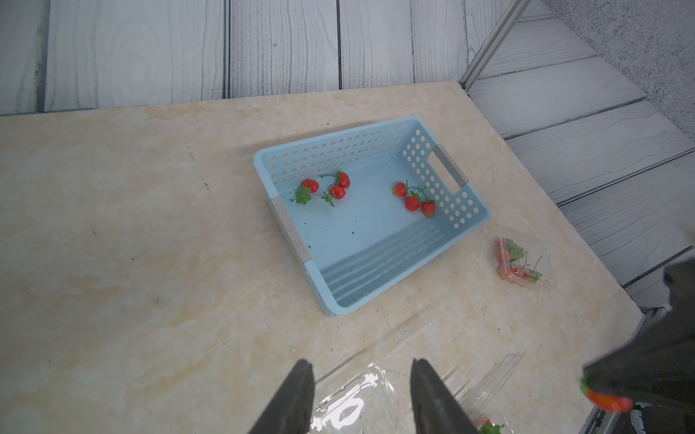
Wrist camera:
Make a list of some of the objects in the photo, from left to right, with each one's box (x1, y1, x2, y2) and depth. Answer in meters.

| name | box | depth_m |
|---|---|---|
| light blue plastic basket | [254, 117, 490, 316] | 0.356 |
| clear plastic container | [311, 362, 398, 434] | 0.286 |
| clear plastic container | [455, 353, 523, 428] | 0.325 |
| clear plastic container | [491, 227, 555, 289] | 0.426 |

